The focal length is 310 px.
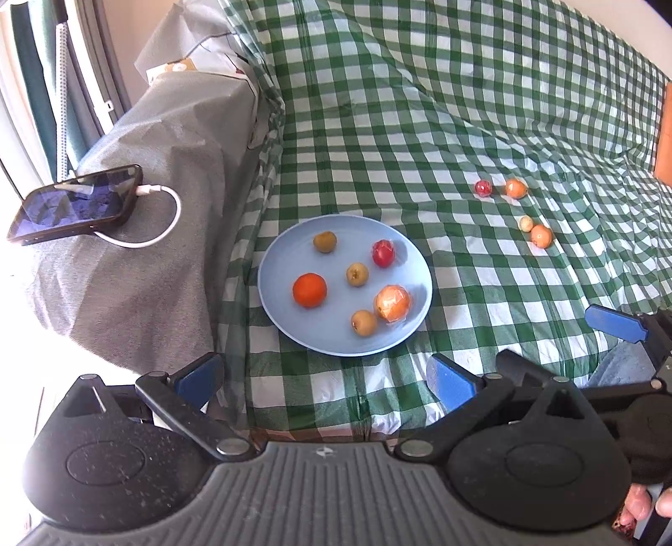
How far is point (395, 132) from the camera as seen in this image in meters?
0.575

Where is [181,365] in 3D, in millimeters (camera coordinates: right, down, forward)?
(-120, 70, 230)

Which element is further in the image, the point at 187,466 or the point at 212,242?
the point at 212,242

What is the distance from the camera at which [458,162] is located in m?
0.530

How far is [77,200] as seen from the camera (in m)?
0.214

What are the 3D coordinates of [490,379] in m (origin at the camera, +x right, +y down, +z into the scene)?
(0.056, 0.034, 0.092)

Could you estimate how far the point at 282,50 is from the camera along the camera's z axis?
0.521m

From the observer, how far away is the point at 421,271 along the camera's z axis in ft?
1.177

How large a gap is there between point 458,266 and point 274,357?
26.0cm

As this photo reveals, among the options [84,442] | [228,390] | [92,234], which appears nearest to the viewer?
[84,442]

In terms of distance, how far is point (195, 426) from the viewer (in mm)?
66

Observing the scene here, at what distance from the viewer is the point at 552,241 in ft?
1.383

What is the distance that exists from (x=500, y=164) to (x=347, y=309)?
470 millimetres

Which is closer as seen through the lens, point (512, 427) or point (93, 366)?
point (512, 427)

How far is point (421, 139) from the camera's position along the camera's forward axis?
56.4cm

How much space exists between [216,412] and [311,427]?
0.095 meters

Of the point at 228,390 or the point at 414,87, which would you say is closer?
the point at 228,390

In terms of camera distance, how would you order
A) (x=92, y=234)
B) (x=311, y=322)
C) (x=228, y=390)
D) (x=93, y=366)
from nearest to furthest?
(x=93, y=366) → (x=92, y=234) → (x=228, y=390) → (x=311, y=322)

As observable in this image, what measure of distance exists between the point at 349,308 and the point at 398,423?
5.37 inches

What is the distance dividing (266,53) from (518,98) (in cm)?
60.4

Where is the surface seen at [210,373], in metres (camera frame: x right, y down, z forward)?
(-0.049, 0.039, 0.120)

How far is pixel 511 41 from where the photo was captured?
484 millimetres

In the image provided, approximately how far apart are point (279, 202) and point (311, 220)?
8.9cm
